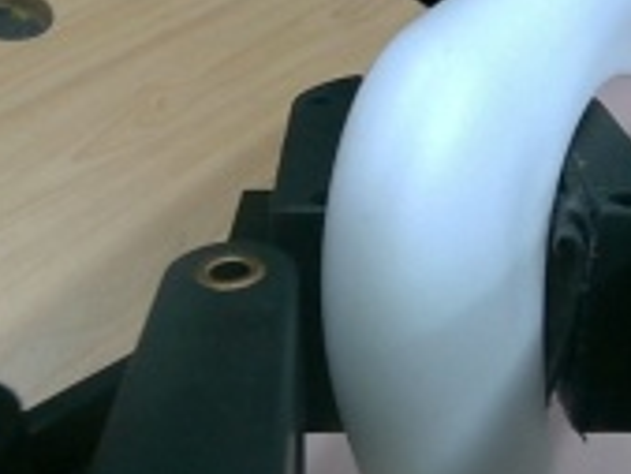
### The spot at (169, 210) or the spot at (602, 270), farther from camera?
the spot at (169, 210)

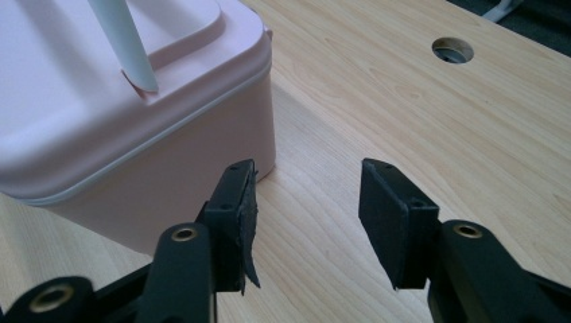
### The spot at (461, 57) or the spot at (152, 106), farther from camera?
the spot at (461, 57)

